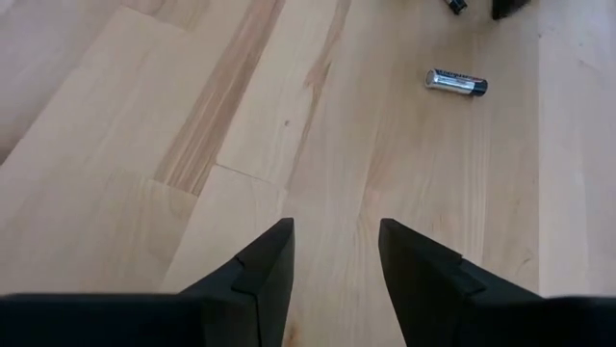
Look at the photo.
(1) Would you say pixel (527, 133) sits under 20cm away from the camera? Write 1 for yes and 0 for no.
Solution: 0
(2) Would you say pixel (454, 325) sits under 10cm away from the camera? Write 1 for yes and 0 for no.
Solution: 1
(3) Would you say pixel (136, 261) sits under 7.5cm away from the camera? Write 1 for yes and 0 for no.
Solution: 0
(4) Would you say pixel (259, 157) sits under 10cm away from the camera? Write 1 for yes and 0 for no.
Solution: 0
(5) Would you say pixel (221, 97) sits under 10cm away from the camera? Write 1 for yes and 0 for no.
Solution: 0
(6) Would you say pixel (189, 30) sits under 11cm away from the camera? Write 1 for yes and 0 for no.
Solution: 0
